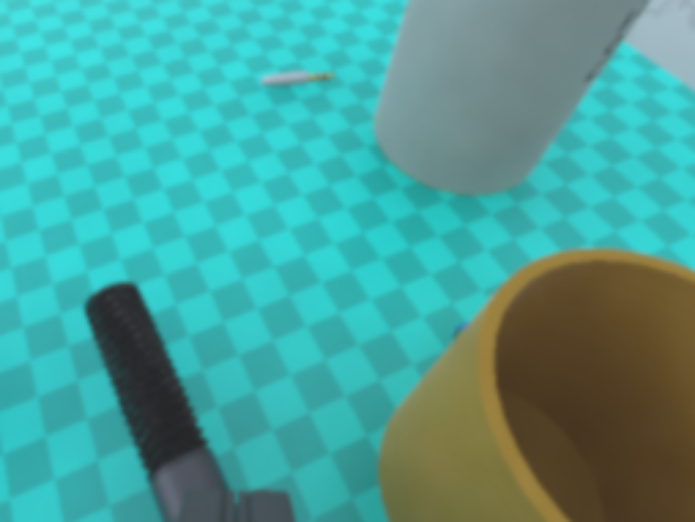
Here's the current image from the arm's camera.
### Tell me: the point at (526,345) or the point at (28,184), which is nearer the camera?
The point at (526,345)

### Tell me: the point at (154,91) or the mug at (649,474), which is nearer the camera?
The mug at (649,474)

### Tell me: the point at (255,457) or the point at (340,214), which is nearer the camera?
The point at (255,457)

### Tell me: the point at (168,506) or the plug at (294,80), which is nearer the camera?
The point at (168,506)

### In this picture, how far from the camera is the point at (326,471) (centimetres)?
~17.6 cm

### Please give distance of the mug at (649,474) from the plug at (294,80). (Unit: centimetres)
~20.2 cm

